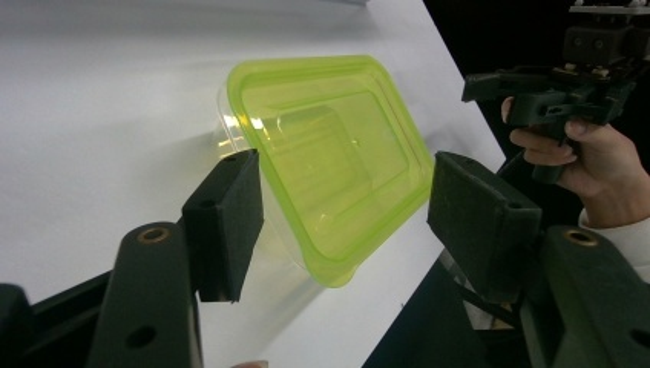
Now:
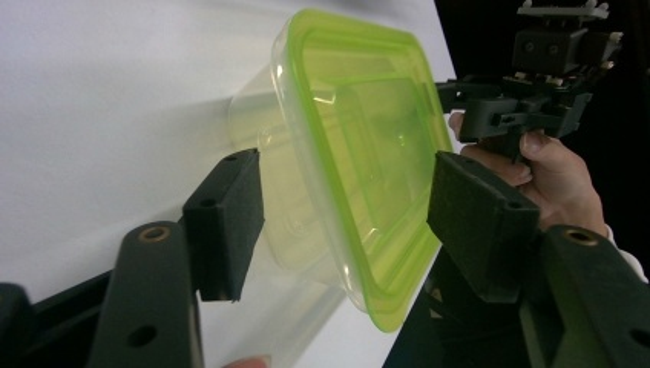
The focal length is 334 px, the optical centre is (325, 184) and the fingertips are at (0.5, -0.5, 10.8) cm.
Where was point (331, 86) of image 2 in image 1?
[282, 112]
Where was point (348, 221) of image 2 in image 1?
[291, 211]
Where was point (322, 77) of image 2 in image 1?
[274, 106]
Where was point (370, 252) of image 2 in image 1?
[323, 233]
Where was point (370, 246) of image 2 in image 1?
[320, 229]
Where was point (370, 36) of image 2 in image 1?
[316, 66]
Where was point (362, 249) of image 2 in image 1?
[304, 229]
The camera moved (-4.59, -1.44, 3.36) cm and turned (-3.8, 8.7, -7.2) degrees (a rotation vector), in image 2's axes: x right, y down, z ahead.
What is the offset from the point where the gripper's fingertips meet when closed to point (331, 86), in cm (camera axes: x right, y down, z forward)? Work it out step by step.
Same point in image 1: (282, 112)
Lens distortion: small
With the camera's turn undone = (282, 112) rotated by (3.8, -8.7, 7.2) degrees = (239, 78)
Parallax in x = 239 − 331 = -92 px
Pixels from centre = 239 − 325 = -86 px
Depth = (focal length × move right − pixels from centre × move ahead) / parallax = (334 × (-4.59) − (-86) × 3.36) / (-92) = (-1533.06 − (-288.96)) / (-92) = -1244.1 / (-92) = 13.5 cm
Right of the camera = (x − centre x) × depth / focal length = (331 − 325) × 13.5 / 334 = 0.2 cm
Down from the camera = (y − centre y) × depth / focal length = (86 − 184) × 13.5 / 334 = -4.0 cm
Offset = (right, down, depth) − fingertips = (0.2, -4.0, 13.5) − (0.5, -0.5, 10.8) = (-0.3, -3.5, 2.7) cm
Would the fingertips close on that exact spot? no
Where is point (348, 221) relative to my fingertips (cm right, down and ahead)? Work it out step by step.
Same point in image 1: (291, 211)
Lens distortion: small
With the camera's turn undone = (291, 211) rotated by (3.8, -8.7, 7.2) degrees = (237, 181)
Parallax in x = 237 − 348 = -111 px
Pixels from centre = 237 − 325 = -88 px
Depth = (focal length × move right − pixels from centre × move ahead) / parallax = (334 × (-4.59) − (-88) × 3.36) / (-111) = (-1533.06 − (-295.68)) / (-111) = -1237.38 / (-111) = 11.1 cm
Right of the camera = (x − centre x) × depth / focal length = (348 − 325) × 11.1 / 334 = 0.8 cm
Down from the camera = (y − centre y) × depth / focal length = (221 − 184) × 11.1 / 334 = 1.2 cm
Offset = (right, down, depth) − fingertips = (0.8, 1.2, 11.1) − (0.5, -0.5, 10.8) = (0.3, 1.7, 0.3) cm
Would the fingertips close on that exact spot? maybe
